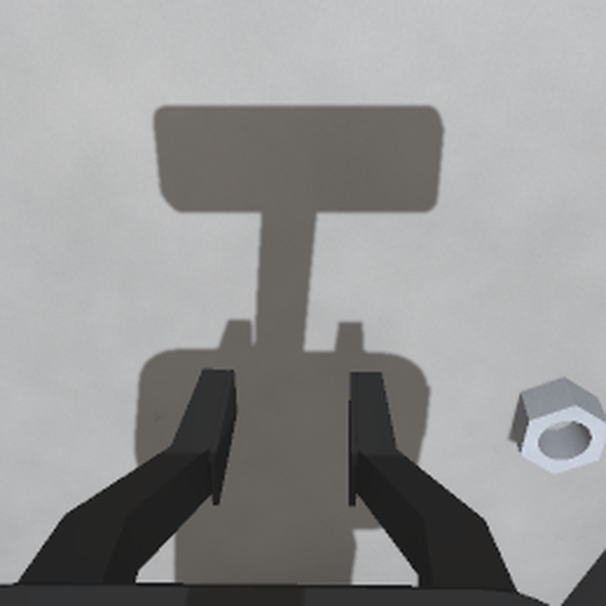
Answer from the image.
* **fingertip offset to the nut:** 8 centimetres to the right, then 6 centimetres down, then 5 centimetres forward
